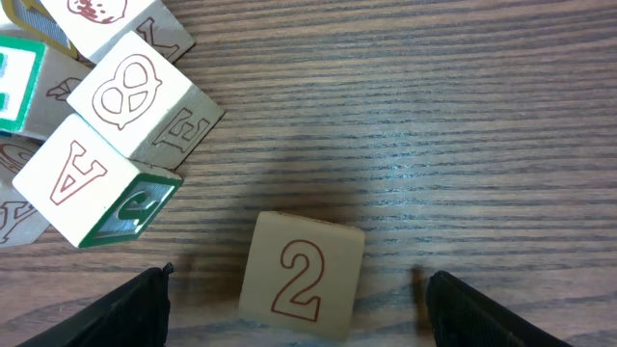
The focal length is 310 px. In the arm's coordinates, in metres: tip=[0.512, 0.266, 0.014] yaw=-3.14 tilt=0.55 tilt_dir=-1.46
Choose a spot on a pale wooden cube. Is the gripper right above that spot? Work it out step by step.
Pale wooden cube: pixel (305, 254)
Going straight down, the gripper lands at: (305, 286)
Gap right in the image ≈ 0.000 m
Gap up in the image ≈ 0.012 m
Image right, in the arm's axes = (cos(yaw), sin(yaw)) = (cos(-3.14), sin(-3.14)) = (-1.000, -0.002)
Image up, in the arm's axes = (-sin(yaw), cos(yaw)) = (0.002, -1.000)
Move = gap right × image right + gap up × image up = 0.000 × (-1.000, -0.002) + 0.012 × (0.002, -1.000) = (0.000, -0.012) m
New position = tip + move = (0.512, 0.266) + (0.000, -0.012) = (0.512, 0.254) m
Length of the move = √(0.000² + (-0.012)²) = 0.012 m
Lined up (within 0.02 m)? 0.012 < 0.02, so yes
